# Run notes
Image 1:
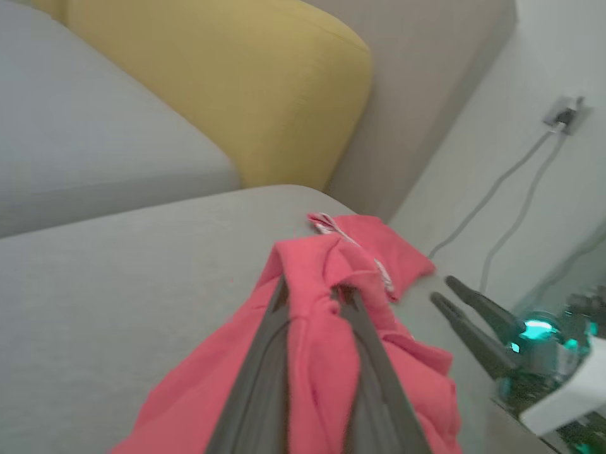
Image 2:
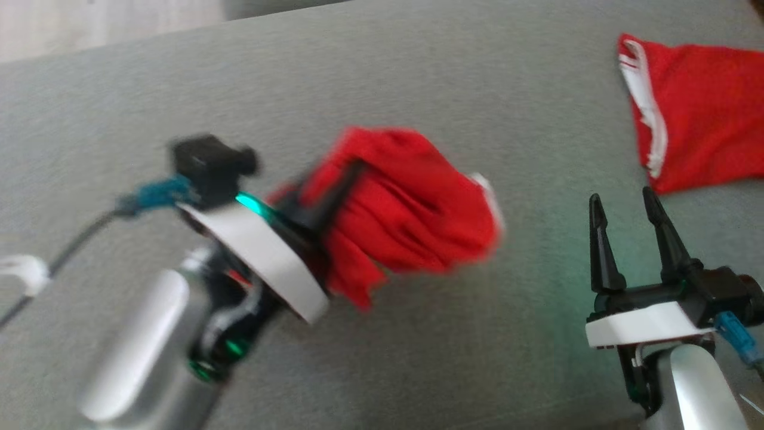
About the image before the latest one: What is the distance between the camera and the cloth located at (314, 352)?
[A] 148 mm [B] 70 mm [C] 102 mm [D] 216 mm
[B] 70 mm
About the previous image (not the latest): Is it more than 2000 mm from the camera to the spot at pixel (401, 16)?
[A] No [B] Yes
[A] No
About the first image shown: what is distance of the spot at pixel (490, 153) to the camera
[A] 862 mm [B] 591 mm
[A] 862 mm
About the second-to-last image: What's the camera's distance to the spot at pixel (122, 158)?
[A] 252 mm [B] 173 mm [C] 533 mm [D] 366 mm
[C] 533 mm
